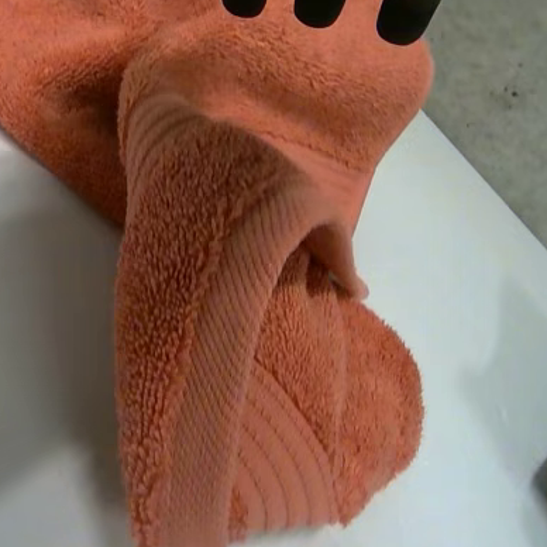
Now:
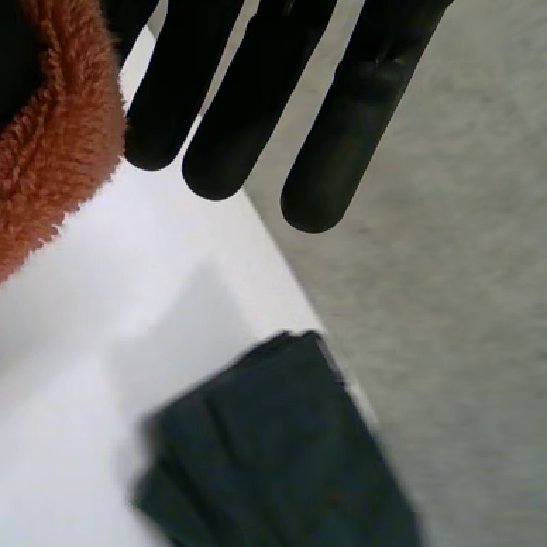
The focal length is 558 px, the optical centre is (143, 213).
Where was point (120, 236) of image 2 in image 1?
[421, 248]
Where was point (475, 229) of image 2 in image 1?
out of view
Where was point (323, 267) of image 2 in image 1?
out of view
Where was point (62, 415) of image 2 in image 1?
[451, 469]
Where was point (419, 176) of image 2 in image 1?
out of view
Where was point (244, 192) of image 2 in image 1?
[504, 203]
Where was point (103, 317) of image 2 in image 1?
[442, 344]
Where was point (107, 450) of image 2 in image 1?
[514, 521]
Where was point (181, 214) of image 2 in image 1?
[462, 226]
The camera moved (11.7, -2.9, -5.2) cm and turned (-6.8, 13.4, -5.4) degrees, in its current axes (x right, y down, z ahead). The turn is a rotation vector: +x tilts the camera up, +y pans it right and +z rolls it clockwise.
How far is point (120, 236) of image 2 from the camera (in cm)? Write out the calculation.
In image 1: (421, 248)
Lens distortion: small
Without the rotation = (421, 248) rotated by (6.8, -13.4, 5.4) degrees = (271, 199)
Parallax in x = 271 - 120 = 151 px
Pixels from centre = 271 - 143 = 128 px
Depth = (focal length * move right - pixels from centre * move ahead) / parallax = (558 * 11.7 - 128 * (-5.2)) / 151 = (6528.6 - (-665.6)) / 151 = 7194.2 / 151 = 47.6 cm
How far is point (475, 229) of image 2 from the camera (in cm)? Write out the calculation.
In image 1: out of view, so can't triangulate
Depth by eye ~ 61.1 cm
